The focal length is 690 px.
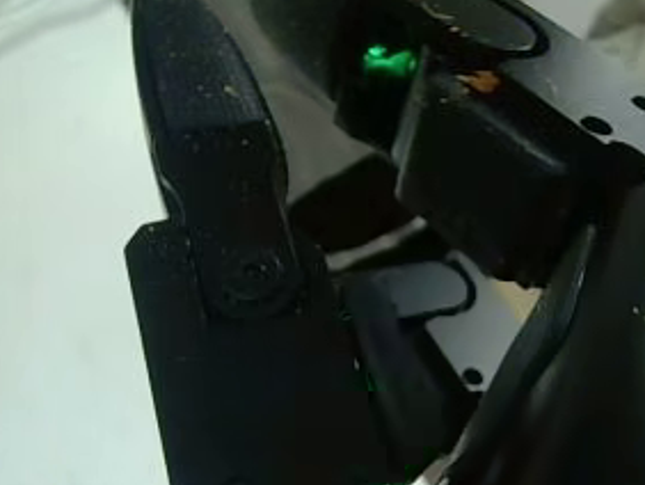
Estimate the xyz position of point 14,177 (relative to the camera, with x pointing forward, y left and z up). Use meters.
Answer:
(0.340, 0.137, 0.028)

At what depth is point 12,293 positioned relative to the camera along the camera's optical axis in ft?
1.002

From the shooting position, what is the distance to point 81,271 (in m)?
0.342

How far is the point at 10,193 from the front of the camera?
0.334m

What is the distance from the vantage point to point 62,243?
1.126 ft

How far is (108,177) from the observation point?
0.395 m

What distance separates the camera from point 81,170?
14.92 inches

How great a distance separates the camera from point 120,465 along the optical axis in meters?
0.300

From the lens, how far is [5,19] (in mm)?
392

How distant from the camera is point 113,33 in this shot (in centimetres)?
46.7
